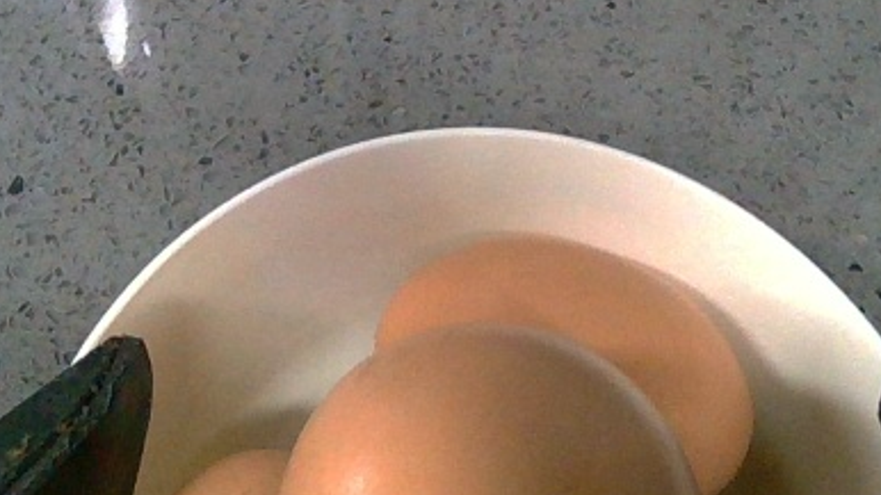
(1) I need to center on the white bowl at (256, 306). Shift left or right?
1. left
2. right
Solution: 1. left
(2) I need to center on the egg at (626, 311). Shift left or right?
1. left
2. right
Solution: 2. right
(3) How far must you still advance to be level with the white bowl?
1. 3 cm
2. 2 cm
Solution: 1. 3 cm
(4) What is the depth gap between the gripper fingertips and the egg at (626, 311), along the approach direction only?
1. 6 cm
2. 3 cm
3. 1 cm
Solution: 2. 3 cm
